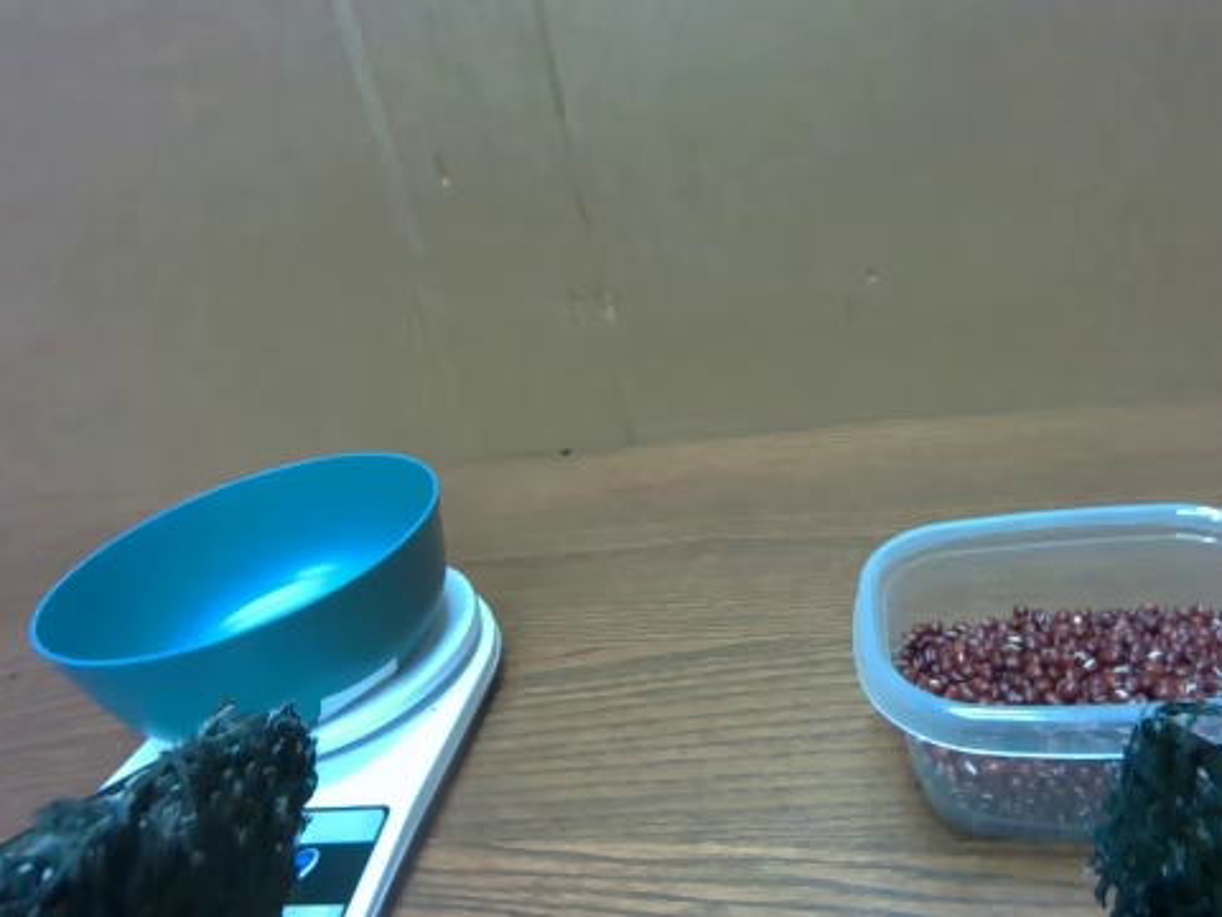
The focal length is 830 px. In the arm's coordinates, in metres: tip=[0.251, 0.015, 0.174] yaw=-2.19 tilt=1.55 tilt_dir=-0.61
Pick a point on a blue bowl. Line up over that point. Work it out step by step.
Blue bowl: at (329, 551)
Spot straight below the gripper: below the image
Offset right in the image ≈ -0.235 m
Offset up in the image ≈ 0.303 m
Image right, in the arm's axes = (cos(yaw), sin(yaw)) = (cos(-2.19), sin(-2.19)) = (-0.580, -0.814)
Image up, in the arm's axes = (-sin(yaw), cos(yaw)) = (0.814, -0.580)
Move = offset right × image right + offset up × image up = -0.235 × (-0.580, -0.814) + 0.303 × (0.814, -0.580) = (0.383, 0.016) m
Goal = tip + move = (0.251, 0.015) + (0.383, 0.016) = (0.634, 0.031) m
Length of the move = √(0.383² + 0.016²) = 0.383 m
Already lined up (within 0.02 m)? 0.383 ≥ 0.02, so no
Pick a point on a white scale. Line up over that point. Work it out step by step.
White scale: at (398, 724)
Spot straight below the gripper: below the image
Offset right in the image ≈ -0.168 m
Offset up in the image ≈ 0.200 m
Image right, in the arm's axes = (cos(yaw), sin(yaw)) = (cos(-2.19), sin(-2.19)) = (-0.580, -0.814)
Image up, in the arm's axes = (-sin(yaw), cos(yaw)) = (0.814, -0.580)
Move = offset right × image right + offset up × image up = -0.168 × (-0.580, -0.814) + 0.200 × (0.814, -0.580) = (0.260, 0.021) m
Goal = tip + move = (0.251, 0.015) + (0.260, 0.021) = (0.511, 0.036) m
Length of the move = √(0.260² + 0.021²) = 0.261 m
Already lined up (within 0.02 m)? 0.261 ≥ 0.02, so no
